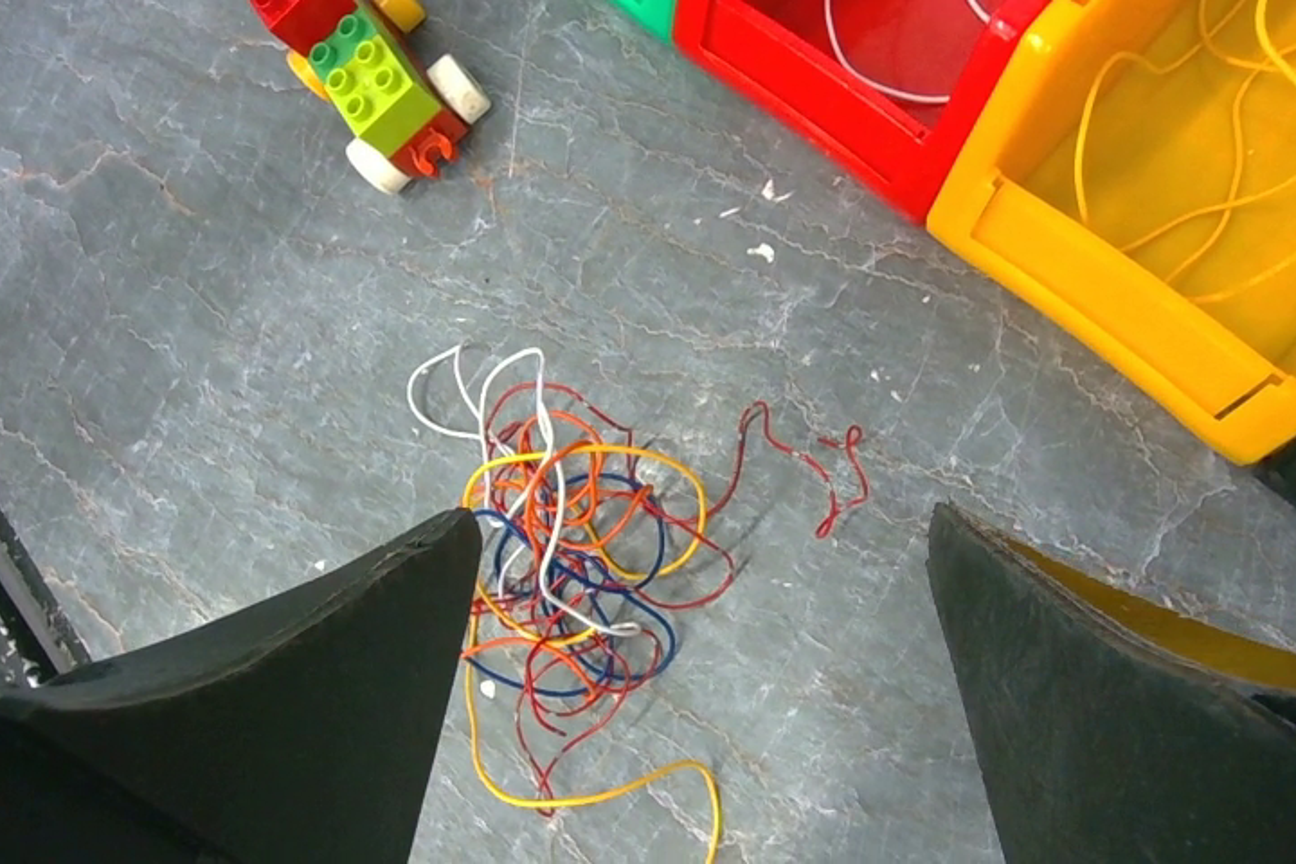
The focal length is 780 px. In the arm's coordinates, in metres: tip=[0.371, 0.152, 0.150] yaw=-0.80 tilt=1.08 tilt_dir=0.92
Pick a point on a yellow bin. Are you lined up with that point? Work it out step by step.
Yellow bin: at (1212, 225)
Going straight down, the gripper lands at: (803, 545)
Error right in the picture ≈ 0.139 m
Error up in the picture ≈ 0.102 m
Picture right, in the arm's axes = (cos(yaw), sin(yaw)) = (cos(-0.80), sin(-0.80)) = (0.697, -0.717)
Picture up, in the arm's axes = (-sin(yaw), cos(yaw)) = (0.717, 0.697)
Move = error right × picture right + error up × picture up = 0.139 × (0.697, -0.717) + 0.102 × (0.717, 0.697) = (0.170, -0.029) m
Target = tip + move = (0.371, 0.152) + (0.170, -0.029) = (0.541, 0.123) m
Length of the move = √(0.170² + (-0.029)²) = 0.172 m
Lined up (within 0.02 m)? 0.172 ≥ 0.02, so no
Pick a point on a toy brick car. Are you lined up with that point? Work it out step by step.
Toy brick car: at (411, 107)
Going straight down, the gripper lands at: (803, 545)
Error right in the picture ≈ -0.148 m
Error up in the picture ≈ 0.174 m
Picture right, in the arm's axes = (cos(yaw), sin(yaw)) = (cos(-0.80), sin(-0.80)) = (0.697, -0.717)
Picture up, in the arm's axes = (-sin(yaw), cos(yaw)) = (0.717, 0.697)
Move = error right × picture right + error up × picture up = -0.148 × (0.697, -0.717) + 0.174 × (0.717, 0.697) = (0.022, 0.227) m
Target = tip + move = (0.371, 0.152) + (0.022, 0.227) = (0.393, 0.379) m
Length of the move = √(0.022² + 0.227²) = 0.228 m
Lined up (within 0.02 m)? 0.228 ≥ 0.02, so no
